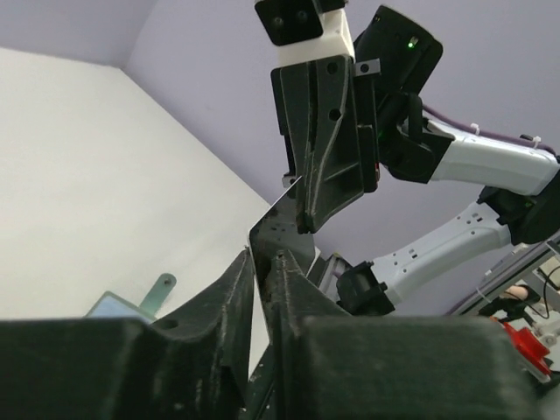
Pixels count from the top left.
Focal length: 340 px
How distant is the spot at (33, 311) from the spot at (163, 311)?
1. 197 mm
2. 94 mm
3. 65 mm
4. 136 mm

4.

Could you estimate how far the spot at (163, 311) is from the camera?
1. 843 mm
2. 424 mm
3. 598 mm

2.

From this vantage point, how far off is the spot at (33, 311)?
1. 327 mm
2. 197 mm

1.

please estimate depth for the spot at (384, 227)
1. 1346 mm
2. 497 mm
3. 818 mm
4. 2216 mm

3.

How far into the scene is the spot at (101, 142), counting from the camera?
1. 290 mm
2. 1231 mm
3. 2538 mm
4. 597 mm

4.

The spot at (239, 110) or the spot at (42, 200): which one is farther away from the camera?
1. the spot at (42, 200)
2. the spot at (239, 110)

2.

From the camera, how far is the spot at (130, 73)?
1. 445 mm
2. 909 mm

2.

